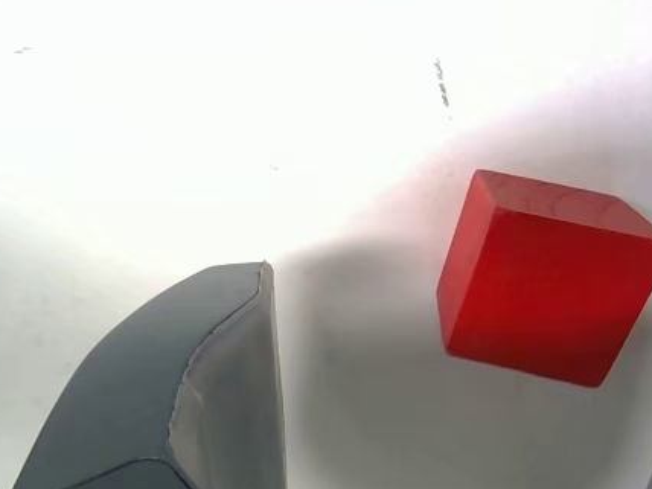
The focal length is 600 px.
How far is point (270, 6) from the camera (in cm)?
16.0
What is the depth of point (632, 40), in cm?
14.8
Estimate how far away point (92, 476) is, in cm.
7.5
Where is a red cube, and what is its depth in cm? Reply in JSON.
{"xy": [549, 278], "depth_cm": 13.9}
